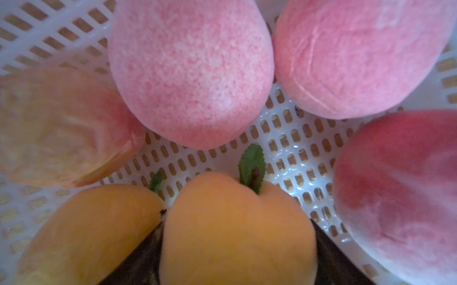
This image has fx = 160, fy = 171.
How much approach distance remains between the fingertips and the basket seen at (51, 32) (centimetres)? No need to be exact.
4 centimetres
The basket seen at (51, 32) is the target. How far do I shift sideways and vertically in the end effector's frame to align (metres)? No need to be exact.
0.10 metres to the left, 0.10 metres up
